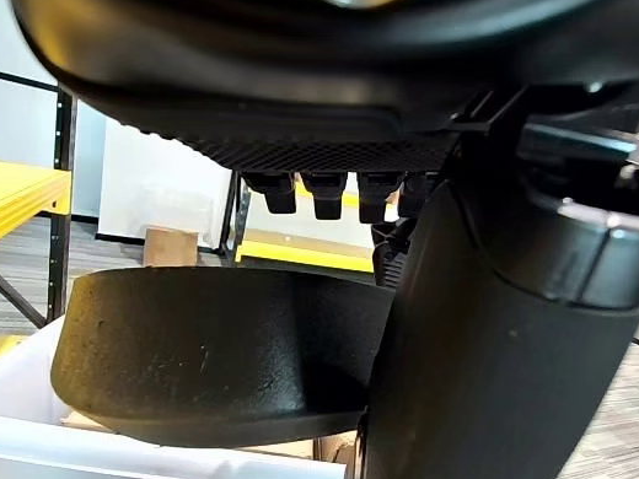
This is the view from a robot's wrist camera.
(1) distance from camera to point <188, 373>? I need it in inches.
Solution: 3.4 in.
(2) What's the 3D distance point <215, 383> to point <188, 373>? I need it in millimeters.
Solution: 7 mm.
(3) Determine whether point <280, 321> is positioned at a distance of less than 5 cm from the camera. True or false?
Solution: False.
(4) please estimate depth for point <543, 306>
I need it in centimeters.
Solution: 4.9 cm.
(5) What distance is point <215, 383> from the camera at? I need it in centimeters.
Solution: 8.5 cm.
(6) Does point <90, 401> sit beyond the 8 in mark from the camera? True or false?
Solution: False.
